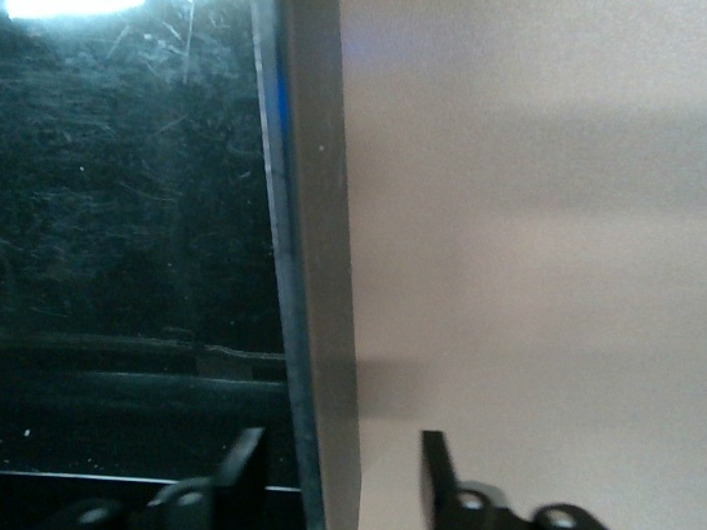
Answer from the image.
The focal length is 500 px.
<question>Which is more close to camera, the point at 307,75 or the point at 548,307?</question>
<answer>The point at 307,75</answer>
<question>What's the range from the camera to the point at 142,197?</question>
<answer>172 millimeters</answer>
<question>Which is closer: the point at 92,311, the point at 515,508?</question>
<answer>The point at 92,311</answer>
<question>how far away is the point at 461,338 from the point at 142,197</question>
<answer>126 millimeters</answer>
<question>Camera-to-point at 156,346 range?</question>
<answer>192 millimeters</answer>
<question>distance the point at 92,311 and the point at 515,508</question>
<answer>197 millimeters</answer>
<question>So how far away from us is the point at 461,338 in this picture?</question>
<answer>192 millimeters</answer>
